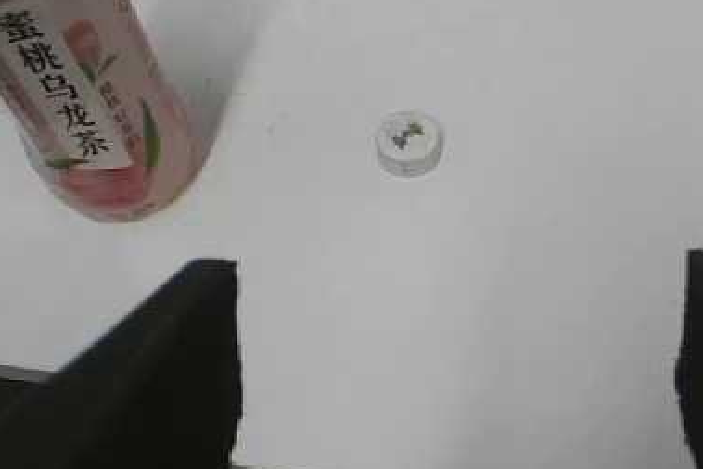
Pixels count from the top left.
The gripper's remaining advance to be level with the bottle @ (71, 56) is 0.196 metres.
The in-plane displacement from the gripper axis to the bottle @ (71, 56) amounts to 0.129 metres to the left and 0.032 metres down.
